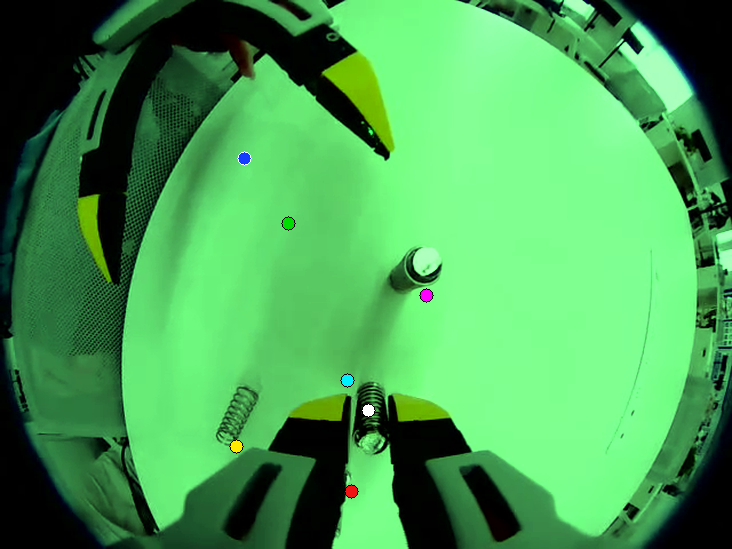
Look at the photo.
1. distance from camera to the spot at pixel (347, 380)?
14.3 centimeters
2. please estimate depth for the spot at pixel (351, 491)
13.4 centimeters
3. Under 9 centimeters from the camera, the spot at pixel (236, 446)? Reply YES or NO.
NO
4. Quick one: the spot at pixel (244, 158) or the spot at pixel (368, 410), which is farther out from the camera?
the spot at pixel (244, 158)
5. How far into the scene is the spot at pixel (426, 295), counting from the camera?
14.8 centimeters
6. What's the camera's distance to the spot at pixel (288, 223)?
15.0 centimeters
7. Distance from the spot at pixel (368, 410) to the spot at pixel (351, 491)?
10.3 centimeters
